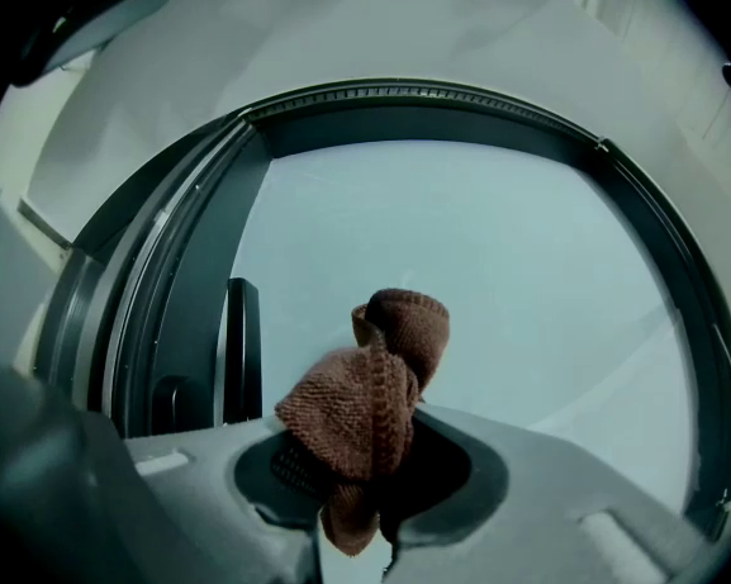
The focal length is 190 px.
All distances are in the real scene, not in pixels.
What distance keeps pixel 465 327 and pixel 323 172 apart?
251 millimetres

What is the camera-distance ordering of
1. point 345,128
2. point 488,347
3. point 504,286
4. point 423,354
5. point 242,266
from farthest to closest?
point 345,128
point 242,266
point 504,286
point 488,347
point 423,354

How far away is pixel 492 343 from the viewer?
0.388 feet

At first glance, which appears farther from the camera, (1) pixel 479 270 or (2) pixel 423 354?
(1) pixel 479 270

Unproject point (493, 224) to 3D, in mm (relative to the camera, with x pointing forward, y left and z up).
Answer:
(173, -133, 72)

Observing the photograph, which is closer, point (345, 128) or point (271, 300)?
point (271, 300)

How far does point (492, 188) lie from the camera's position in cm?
20.5

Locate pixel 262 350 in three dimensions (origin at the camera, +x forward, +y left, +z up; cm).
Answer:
(12.8, 7.6, -4.2)

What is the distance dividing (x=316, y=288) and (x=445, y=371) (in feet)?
0.370

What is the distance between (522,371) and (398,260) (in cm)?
12.9

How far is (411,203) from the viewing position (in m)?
0.191

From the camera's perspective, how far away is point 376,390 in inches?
2.36

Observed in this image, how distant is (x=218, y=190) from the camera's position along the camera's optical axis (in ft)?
0.493

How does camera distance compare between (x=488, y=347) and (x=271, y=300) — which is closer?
(x=488, y=347)

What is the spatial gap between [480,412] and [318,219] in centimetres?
21.4

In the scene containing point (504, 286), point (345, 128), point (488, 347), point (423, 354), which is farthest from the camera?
point (345, 128)

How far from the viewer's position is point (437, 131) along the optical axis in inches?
10.18

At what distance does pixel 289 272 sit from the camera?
0.159 m

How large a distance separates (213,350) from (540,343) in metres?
0.260

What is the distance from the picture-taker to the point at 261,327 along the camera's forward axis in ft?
0.449

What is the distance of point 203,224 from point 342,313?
5.66 inches

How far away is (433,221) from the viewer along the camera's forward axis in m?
0.177

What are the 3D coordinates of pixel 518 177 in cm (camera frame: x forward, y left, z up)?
(22.1, -23.2, 17.8)
